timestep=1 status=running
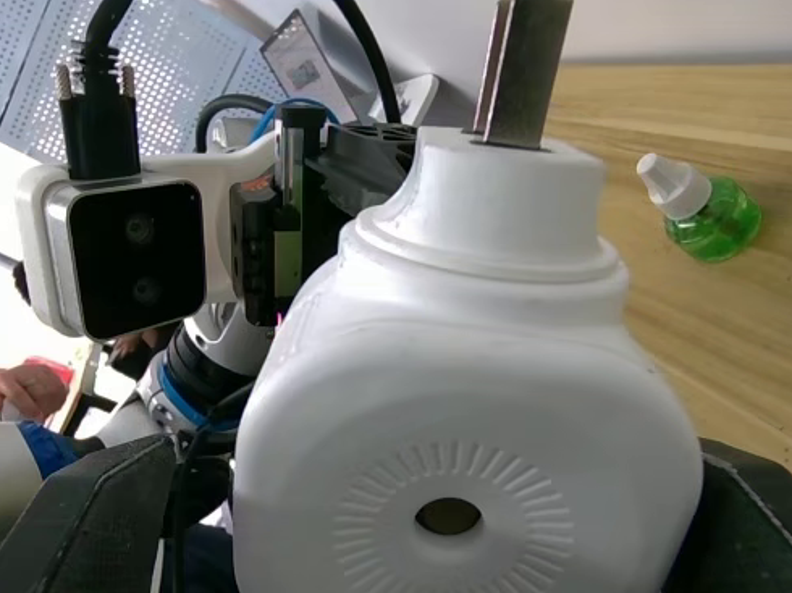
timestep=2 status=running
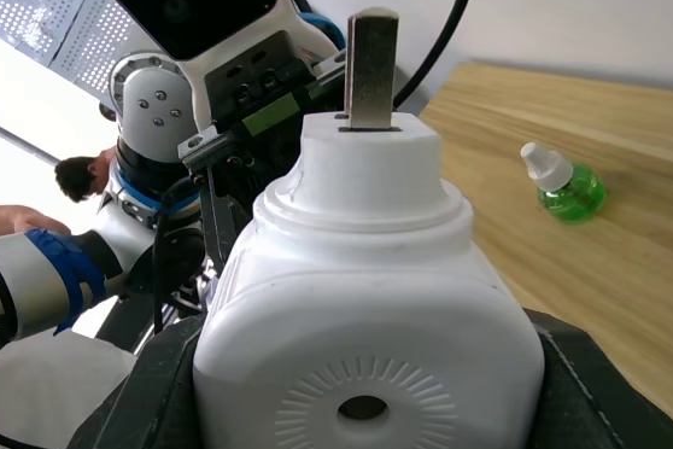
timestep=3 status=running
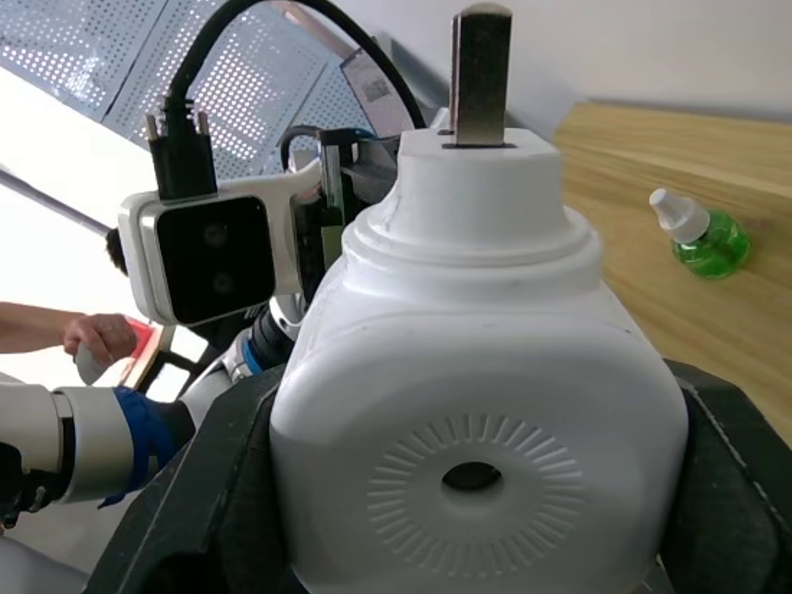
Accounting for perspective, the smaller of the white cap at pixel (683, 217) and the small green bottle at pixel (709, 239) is the white cap.
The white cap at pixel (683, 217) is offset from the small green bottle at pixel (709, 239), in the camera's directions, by 2.4 cm to the left, 1.3 cm up and 1.1 cm back.
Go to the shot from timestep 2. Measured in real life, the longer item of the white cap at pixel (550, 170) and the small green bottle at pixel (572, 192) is the small green bottle.
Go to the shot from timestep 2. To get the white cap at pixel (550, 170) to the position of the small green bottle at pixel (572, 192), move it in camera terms 2.4 cm to the right, 1.5 cm down and 1.2 cm forward.
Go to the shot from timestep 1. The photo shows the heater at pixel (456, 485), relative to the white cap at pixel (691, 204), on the left.
